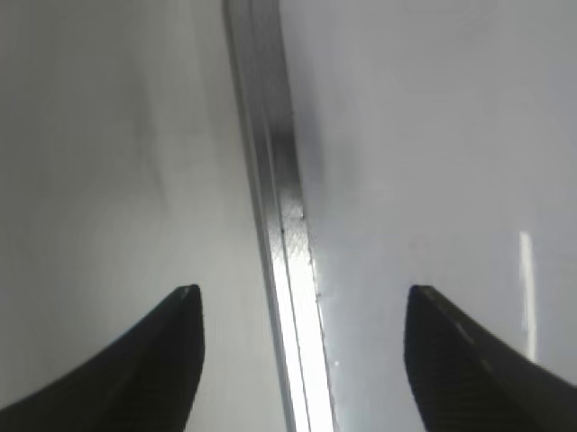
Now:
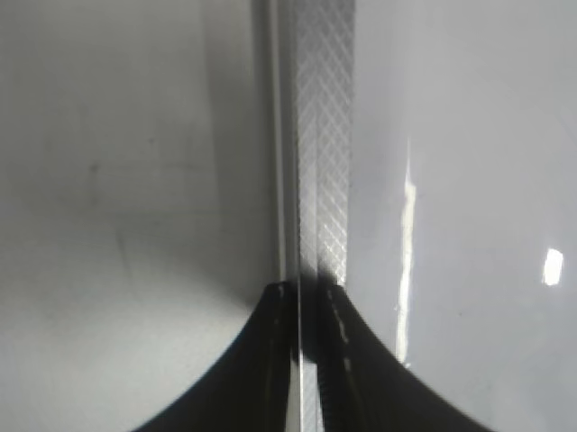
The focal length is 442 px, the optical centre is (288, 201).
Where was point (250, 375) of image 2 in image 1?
on the gripper
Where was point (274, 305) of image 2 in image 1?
on the gripper
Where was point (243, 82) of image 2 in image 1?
[221, 84]
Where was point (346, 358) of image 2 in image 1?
on the gripper
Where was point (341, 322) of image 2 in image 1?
on the gripper
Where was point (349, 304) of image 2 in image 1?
on the gripper
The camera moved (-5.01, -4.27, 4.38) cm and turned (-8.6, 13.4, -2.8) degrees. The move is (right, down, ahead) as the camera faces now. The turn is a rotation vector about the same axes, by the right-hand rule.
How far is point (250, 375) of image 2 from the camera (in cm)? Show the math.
Same point in image 1: it moves with the camera, so can't triangulate
Depth by eye ≈ 7.7 cm
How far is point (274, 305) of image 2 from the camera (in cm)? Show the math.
Same point in image 1: it moves with the camera, so can't triangulate
Depth by eye ≈ 10.4 cm
